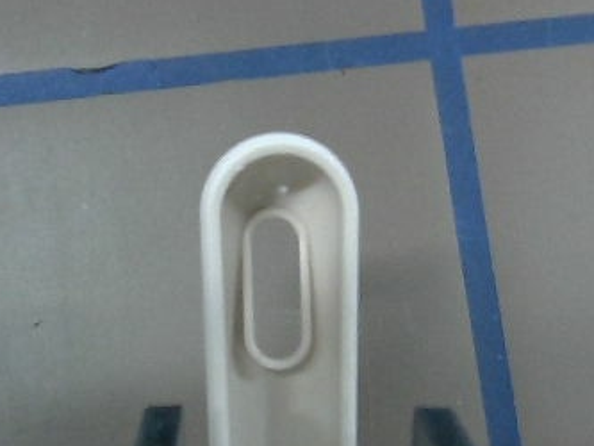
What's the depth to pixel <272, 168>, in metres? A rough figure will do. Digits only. 0.17
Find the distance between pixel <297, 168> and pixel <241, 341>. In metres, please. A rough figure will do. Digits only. 0.04
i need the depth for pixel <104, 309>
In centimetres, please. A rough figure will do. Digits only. 25
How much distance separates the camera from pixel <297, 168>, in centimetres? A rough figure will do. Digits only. 18
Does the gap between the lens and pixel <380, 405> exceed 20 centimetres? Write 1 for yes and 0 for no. 1
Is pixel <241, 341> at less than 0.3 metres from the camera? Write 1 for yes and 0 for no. 1
